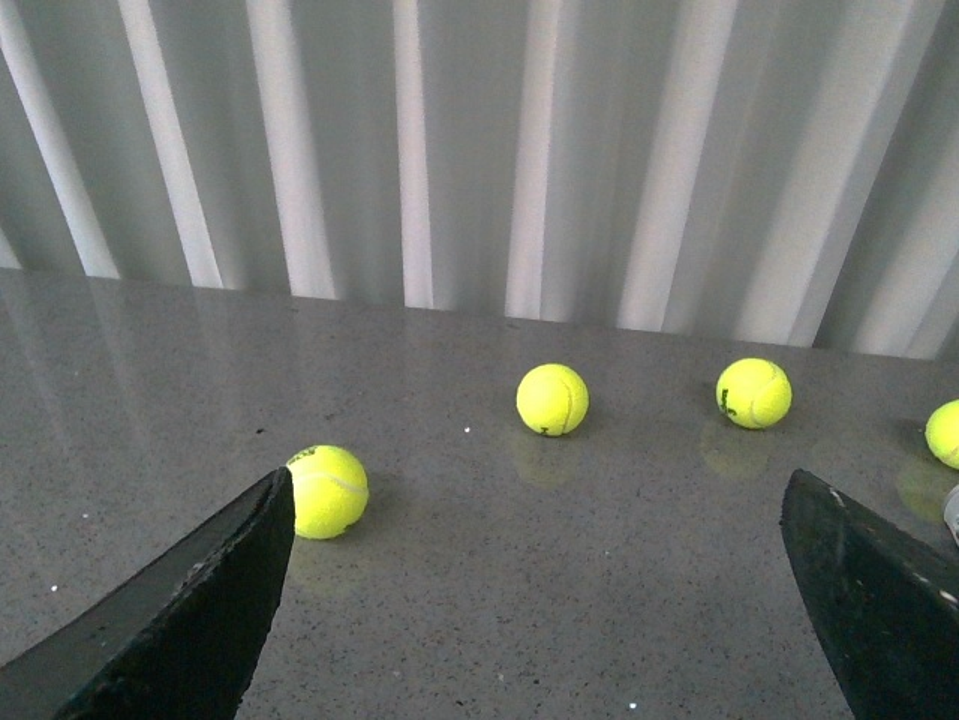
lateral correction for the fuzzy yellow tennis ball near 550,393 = right
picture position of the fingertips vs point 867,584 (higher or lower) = higher
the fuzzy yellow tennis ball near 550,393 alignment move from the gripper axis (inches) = right 2, down 9
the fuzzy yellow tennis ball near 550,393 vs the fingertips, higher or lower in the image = higher
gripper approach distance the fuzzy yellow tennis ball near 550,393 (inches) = 15
